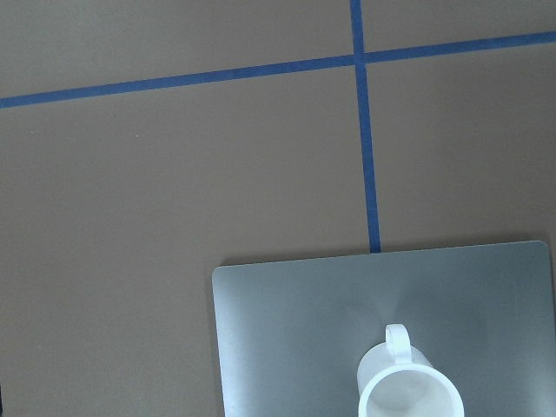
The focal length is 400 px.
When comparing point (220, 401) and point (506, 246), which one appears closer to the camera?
point (506, 246)

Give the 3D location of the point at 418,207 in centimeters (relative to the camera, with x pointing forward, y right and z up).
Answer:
(37.6, 13.1, 0.3)

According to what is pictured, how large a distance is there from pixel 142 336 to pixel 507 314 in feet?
1.14

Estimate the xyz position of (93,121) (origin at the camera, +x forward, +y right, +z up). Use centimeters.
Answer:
(40.5, -18.5, 8.9)

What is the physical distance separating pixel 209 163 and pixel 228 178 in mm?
24

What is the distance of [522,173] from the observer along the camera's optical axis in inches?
14.37

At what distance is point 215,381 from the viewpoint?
0.40 m

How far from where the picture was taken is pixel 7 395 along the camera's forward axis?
0.42 metres

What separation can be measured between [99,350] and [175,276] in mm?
112

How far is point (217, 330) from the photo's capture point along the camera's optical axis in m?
0.39

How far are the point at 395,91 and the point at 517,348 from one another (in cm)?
25.7

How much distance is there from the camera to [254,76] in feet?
1.27

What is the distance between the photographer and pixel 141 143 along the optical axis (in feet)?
1.31

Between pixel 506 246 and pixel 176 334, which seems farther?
pixel 176 334

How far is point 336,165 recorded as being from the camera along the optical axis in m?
0.38

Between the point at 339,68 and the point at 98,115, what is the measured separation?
9.51 inches

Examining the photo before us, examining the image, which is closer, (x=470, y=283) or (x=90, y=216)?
(x=470, y=283)

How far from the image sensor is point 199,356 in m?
0.40

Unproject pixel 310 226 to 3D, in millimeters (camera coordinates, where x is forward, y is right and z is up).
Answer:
(386, 31, -15)

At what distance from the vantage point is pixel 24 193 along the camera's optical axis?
16.30 inches

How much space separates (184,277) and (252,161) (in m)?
0.13
